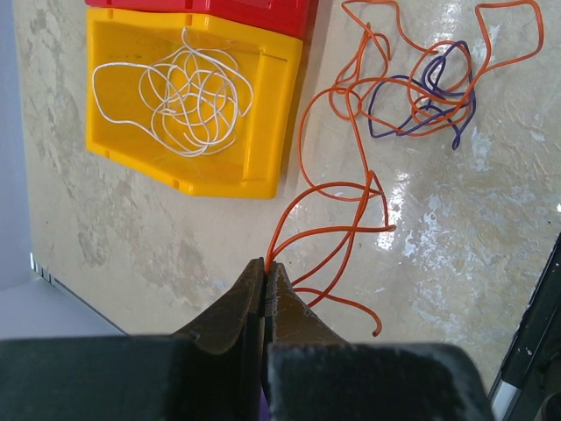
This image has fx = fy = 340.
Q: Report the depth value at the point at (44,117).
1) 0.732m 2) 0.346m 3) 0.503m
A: 3)
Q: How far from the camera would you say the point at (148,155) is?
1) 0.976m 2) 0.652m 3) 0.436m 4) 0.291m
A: 4)
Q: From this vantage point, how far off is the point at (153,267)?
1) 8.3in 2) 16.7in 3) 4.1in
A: 2)
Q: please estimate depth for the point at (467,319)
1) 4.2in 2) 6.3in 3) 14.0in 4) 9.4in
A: 4)
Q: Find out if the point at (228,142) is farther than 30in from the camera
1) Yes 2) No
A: 2)
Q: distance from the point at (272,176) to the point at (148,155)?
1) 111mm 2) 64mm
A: 1)
